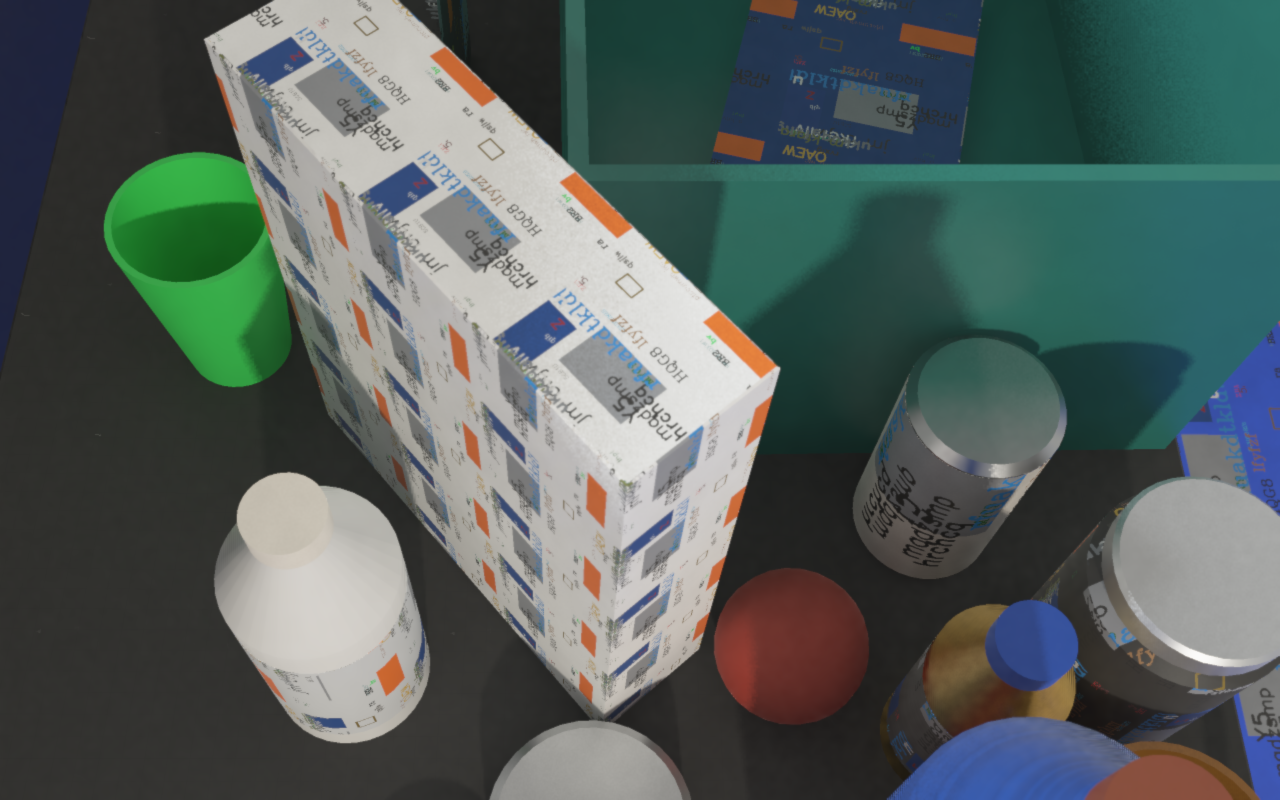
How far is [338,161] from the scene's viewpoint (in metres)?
0.41

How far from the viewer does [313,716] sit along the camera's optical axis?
554 mm

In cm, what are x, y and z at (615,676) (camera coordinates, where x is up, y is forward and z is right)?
(-10.9, 53.2, -1.0)

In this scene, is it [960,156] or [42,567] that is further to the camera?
[960,156]

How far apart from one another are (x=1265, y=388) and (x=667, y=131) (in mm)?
1155

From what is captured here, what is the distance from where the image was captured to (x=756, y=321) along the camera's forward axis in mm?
554

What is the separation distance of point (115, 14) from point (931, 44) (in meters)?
0.47

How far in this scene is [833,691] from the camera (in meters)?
0.56

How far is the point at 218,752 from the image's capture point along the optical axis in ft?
1.92

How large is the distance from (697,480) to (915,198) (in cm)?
14.5

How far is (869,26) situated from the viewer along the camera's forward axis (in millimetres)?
767

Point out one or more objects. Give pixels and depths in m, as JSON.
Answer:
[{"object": "ball", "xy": [791, 646], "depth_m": 0.553}, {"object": "can", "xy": [957, 454], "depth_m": 0.535}]

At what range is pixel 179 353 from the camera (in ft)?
2.22

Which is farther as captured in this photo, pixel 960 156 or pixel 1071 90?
pixel 1071 90

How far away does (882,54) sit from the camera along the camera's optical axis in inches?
29.83

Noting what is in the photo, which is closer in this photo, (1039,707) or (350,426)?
(1039,707)

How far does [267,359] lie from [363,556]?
0.21 metres

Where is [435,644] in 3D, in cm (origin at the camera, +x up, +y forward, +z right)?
(-11.1, 61.3, -9.3)
